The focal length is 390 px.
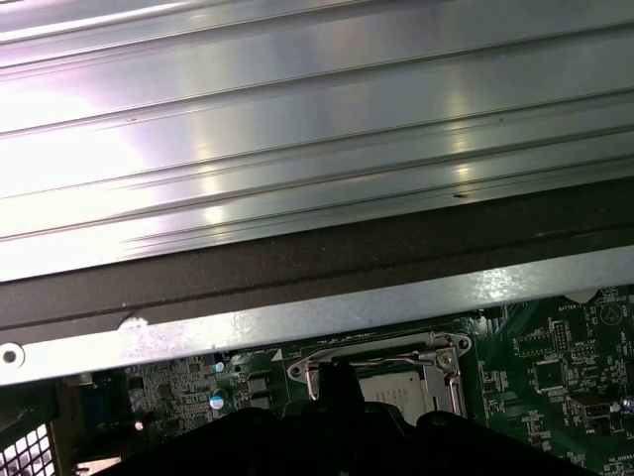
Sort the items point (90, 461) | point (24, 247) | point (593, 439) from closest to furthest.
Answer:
point (90, 461)
point (593, 439)
point (24, 247)

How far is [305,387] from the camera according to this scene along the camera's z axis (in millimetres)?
219

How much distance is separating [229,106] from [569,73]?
202mm

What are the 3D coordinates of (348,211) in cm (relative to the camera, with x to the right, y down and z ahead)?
(2.0, -2.0, 23.5)

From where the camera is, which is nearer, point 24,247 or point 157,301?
point 157,301

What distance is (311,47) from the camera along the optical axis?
23.4 centimetres

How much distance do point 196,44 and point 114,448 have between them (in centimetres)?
23.1

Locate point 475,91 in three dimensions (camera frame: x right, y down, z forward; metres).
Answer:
(0.095, -0.091, 0.231)

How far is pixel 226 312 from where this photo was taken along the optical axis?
6.8 cm

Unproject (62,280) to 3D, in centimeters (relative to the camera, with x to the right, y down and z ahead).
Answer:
(-4.3, 0.6, 6.7)

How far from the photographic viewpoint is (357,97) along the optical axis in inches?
9.18

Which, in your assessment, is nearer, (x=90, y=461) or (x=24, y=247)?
(x=90, y=461)

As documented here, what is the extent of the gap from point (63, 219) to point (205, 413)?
0.15 meters

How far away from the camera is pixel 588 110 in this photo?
0.23m

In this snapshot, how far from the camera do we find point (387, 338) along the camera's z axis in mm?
218

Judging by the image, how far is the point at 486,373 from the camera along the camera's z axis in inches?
8.59

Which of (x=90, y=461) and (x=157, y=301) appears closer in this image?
(x=157, y=301)

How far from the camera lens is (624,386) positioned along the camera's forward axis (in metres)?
0.22

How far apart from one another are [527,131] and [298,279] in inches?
8.70

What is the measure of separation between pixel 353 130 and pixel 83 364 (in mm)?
198

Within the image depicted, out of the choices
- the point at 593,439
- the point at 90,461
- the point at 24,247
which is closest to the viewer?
the point at 90,461

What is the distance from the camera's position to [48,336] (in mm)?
69

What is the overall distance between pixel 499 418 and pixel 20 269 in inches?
11.86
